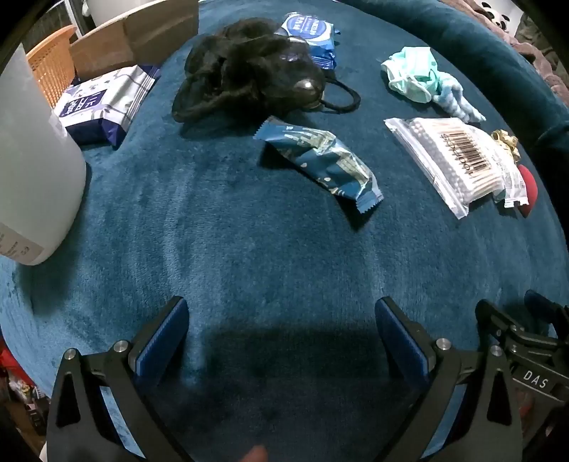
[request] Is distance camera to the blue foil packet seen at x=320, y=164 smaller than 20 centimeters? Return a boolean.
[reply] True
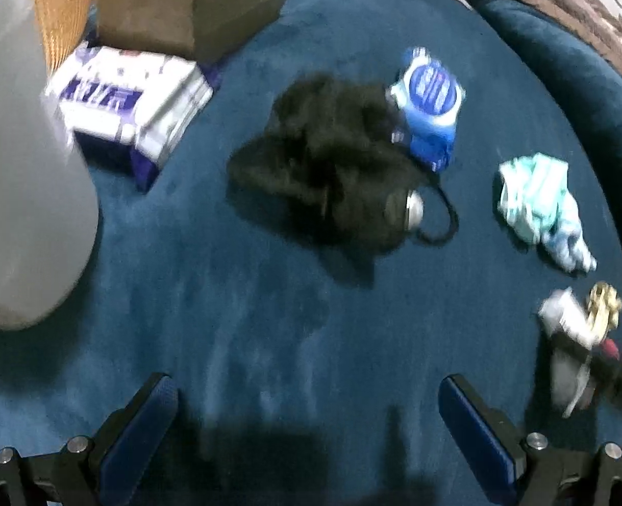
[request] Is distance camera to the purple tissue pack seen at x=133, y=99 smaller than 27 centimeters? Return a boolean.
[reply] True
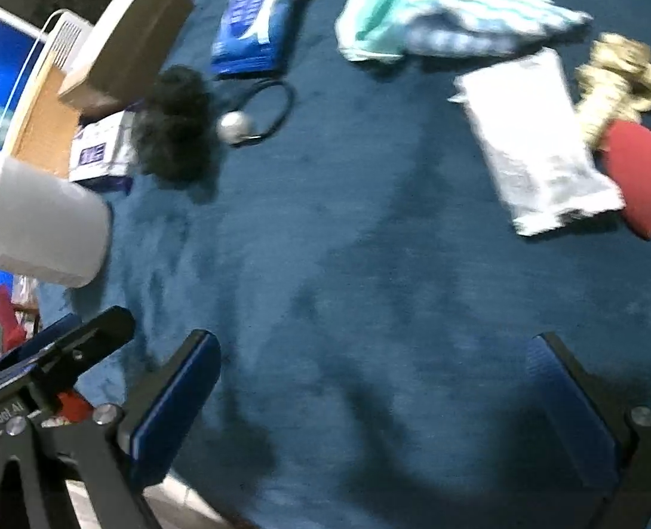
[request] Is distance camera to the red sponge seen at x=646, y=177 smaller than 7 centimeters? Return a boolean.
[reply] False
